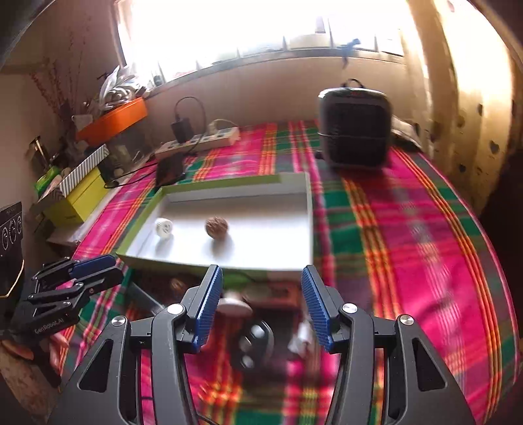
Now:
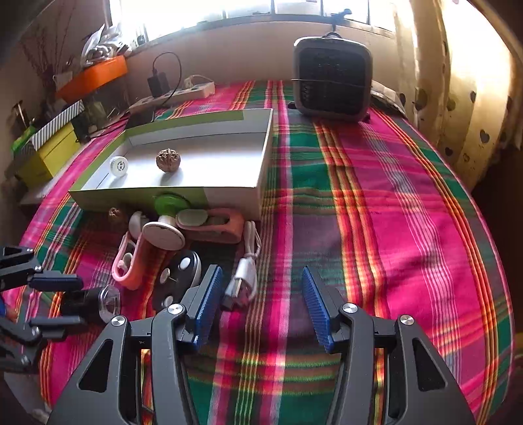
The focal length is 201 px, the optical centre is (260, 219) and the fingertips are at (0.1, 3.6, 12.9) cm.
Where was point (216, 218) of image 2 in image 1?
[276, 292]
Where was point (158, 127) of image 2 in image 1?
[196, 187]
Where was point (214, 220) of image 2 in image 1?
[275, 293]
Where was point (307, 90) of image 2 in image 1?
[334, 145]
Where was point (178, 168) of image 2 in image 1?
[227, 235]
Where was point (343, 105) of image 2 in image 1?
[367, 157]
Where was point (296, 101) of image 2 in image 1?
[324, 154]
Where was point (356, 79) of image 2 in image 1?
[378, 131]
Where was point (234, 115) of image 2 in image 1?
[272, 178]
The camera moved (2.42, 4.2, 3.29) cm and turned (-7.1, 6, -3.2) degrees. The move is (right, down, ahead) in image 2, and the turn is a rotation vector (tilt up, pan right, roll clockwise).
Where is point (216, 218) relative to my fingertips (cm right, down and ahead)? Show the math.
Same point in image 1: (276, 292)
Lens distortion: too large to triangulate
Depth by eye ≈ 13.5 cm
Right of the camera = (x - centre x) · depth / focal length = (216 - 260) · 13.5 / 201 = -3.0 cm
Down from the camera = (y - centre y) · depth / focal length = (218 - 219) · 13.5 / 201 = -0.1 cm
From the fingertips = (right, down, depth) - fingertips = (-3.0, -0.1, 13.5) - (0.1, 3.6, 12.9) = (-3.1, -3.7, 0.6) cm
Would the fingertips close on that exact spot? no
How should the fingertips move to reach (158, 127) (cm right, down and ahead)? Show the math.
Same point in image 1: (196, 187)
Lens distortion: too large to triangulate
Depth by eye ≈ 24.1 cm
Right of the camera ≈ -14.6 cm
Down from the camera ≈ -13.2 cm
From the fingertips = (right, down, depth) - fingertips = (-14.6, -13.2, 24.1) - (0.1, 3.6, 12.9) = (-14.7, -16.8, 11.2) cm
Would the fingertips close on that exact spot? no
